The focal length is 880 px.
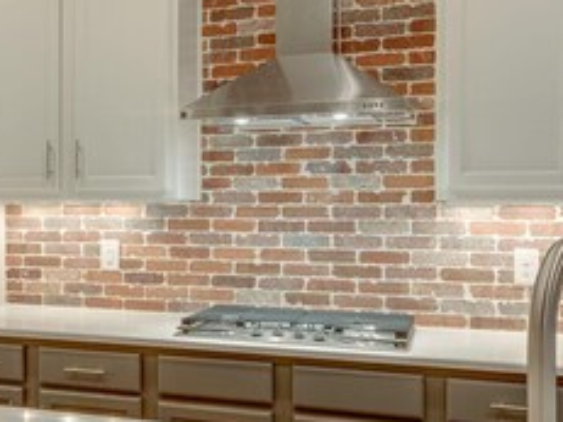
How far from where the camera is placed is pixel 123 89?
3.55 meters

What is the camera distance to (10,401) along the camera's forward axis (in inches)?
131

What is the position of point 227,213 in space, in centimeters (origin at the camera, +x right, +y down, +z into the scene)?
(-24, 1, 384)

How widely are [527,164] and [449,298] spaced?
2.26 ft

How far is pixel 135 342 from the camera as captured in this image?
10.6 feet

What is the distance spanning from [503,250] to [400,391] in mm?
853

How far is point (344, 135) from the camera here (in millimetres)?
3718

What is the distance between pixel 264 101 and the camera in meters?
3.23

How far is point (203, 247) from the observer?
3.86m

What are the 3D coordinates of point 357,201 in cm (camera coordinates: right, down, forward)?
(29, -4, 372)

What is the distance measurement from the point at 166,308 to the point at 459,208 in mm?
1297

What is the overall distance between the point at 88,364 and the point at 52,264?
0.87 meters

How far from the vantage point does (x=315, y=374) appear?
3084mm

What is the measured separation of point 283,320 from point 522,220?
988 millimetres

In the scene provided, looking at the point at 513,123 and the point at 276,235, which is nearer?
the point at 513,123

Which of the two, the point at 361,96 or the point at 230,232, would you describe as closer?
the point at 361,96

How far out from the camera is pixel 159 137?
3.51 meters

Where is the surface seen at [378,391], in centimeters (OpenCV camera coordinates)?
(31, 60, 303)

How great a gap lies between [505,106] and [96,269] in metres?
1.88

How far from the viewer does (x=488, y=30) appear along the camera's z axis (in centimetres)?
324

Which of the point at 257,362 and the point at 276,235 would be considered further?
the point at 276,235
